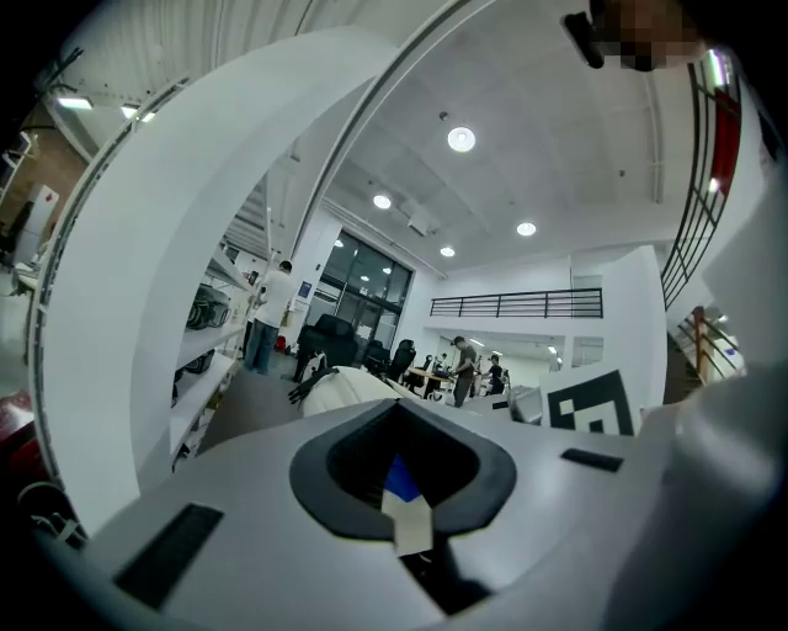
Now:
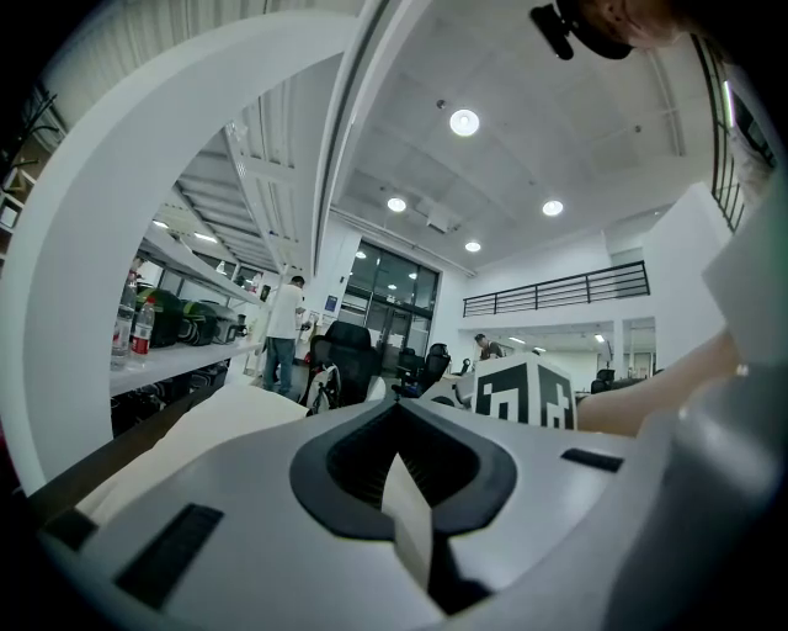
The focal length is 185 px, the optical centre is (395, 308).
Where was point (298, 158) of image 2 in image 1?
[305, 152]
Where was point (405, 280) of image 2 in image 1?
[379, 274]
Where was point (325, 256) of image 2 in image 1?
[305, 242]
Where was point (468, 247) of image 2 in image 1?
[443, 251]
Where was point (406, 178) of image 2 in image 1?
[395, 176]
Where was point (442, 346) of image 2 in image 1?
[410, 342]
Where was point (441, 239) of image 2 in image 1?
[418, 240]
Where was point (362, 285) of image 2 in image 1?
[337, 274]
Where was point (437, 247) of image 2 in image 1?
[414, 247]
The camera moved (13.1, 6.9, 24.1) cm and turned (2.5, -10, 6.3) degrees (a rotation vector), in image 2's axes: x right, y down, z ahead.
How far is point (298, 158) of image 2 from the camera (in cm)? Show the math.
In image 1: (305, 152)
Lens distortion: too large to triangulate
Depth by eye ~ 125.5 cm
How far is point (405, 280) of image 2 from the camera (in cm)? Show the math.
In image 1: (379, 274)
Lens distortion: small
Corrected for the turn = (379, 274) rotated by (-2.5, 10, -6.3) degrees = (408, 283)
Shift in x = 408 - 405 = 3 px, too small to triangulate
Depth by eye ~ 674.3 cm
